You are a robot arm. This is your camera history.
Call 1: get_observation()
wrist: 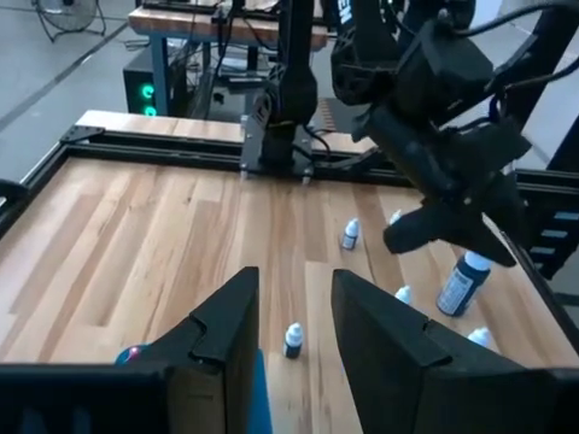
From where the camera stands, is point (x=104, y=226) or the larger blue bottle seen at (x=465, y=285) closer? the larger blue bottle seen at (x=465, y=285)
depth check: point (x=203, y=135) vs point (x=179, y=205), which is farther point (x=203, y=135)
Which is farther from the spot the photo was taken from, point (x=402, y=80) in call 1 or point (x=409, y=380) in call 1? point (x=402, y=80) in call 1
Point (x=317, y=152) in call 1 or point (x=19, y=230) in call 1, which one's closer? point (x=19, y=230) in call 1
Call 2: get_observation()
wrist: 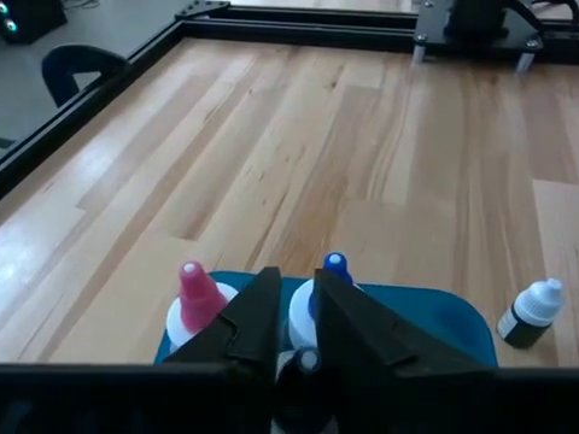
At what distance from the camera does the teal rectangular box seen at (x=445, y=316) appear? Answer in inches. ~6.4 inches
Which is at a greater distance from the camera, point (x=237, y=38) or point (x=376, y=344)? point (x=237, y=38)
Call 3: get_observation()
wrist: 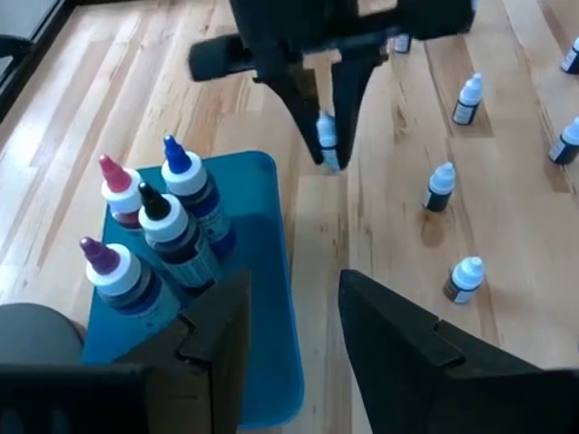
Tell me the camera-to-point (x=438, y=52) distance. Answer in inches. ~17.6 inches
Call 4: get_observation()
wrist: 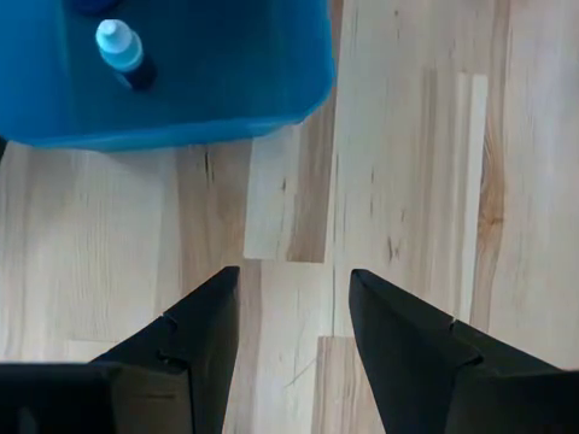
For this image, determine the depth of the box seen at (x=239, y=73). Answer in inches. ~8.2 inches
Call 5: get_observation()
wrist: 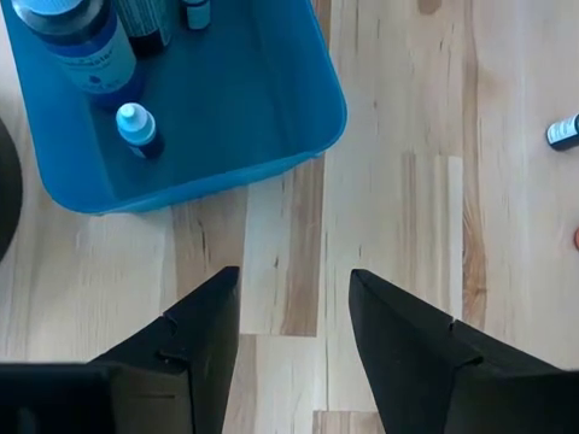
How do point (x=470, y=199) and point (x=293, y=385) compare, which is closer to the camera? point (x=293, y=385)
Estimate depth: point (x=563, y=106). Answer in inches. ~10.5 inches
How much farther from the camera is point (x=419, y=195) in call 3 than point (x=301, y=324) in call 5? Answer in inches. 4.6 inches
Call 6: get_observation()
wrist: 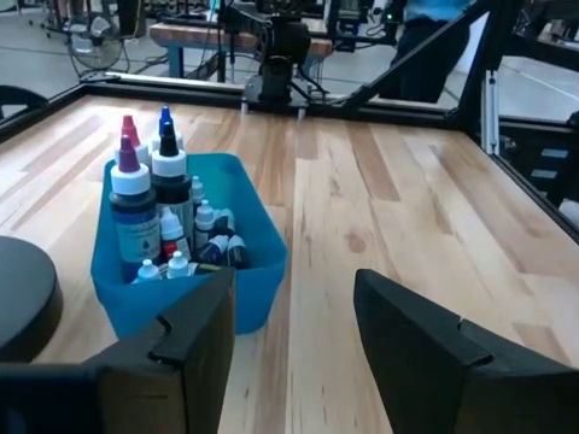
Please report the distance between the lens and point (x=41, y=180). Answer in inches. ~17.6 inches
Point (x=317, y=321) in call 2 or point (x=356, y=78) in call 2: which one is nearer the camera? point (x=317, y=321) in call 2
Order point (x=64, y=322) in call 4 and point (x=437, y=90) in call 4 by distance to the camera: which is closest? point (x=64, y=322) in call 4
